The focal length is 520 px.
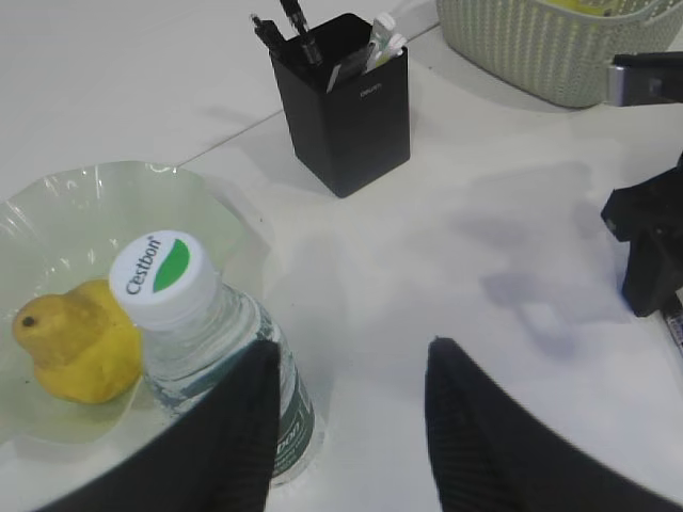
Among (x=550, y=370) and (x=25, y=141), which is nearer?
(x=550, y=370)

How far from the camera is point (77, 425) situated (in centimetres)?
30.2

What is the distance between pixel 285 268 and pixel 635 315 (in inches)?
9.26

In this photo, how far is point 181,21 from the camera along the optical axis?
645mm

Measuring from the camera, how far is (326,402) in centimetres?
32.4

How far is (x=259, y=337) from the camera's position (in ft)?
0.704

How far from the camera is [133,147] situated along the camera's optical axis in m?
0.505

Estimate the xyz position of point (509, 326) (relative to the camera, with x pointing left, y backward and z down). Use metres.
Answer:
(-0.108, -0.340, 0.057)

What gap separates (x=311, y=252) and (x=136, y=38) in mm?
409

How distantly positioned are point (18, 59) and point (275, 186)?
1.378ft

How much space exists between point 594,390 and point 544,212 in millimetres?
139

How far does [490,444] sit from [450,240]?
32.0cm

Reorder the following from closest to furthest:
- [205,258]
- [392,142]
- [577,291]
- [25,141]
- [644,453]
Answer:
[205,258] < [644,453] < [577,291] < [392,142] < [25,141]

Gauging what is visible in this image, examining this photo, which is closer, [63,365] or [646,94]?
[646,94]

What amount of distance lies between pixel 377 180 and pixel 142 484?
0.383m

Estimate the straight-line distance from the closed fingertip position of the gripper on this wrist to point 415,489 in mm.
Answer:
200

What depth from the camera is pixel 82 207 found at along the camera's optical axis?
40.5 centimetres

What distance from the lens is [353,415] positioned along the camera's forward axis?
12.47 inches

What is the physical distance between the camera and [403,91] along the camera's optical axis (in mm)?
390

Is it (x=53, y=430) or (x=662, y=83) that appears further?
(x=53, y=430)

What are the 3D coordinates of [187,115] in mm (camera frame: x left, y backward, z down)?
(155, -527, -123)

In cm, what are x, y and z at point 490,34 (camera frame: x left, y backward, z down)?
(-13.1, -46.6, -18.0)

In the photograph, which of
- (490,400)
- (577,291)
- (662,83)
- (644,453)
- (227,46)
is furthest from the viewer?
(227,46)

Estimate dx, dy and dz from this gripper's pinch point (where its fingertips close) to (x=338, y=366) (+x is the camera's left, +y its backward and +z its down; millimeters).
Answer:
(4, -218, 51)

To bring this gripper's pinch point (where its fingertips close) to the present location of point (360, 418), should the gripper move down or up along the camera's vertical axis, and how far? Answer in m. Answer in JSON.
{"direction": "down", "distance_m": 0.076}

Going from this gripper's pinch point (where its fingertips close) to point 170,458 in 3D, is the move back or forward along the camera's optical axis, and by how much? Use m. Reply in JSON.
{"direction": "back", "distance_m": 0.047}

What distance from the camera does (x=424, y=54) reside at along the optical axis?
54.1 centimetres
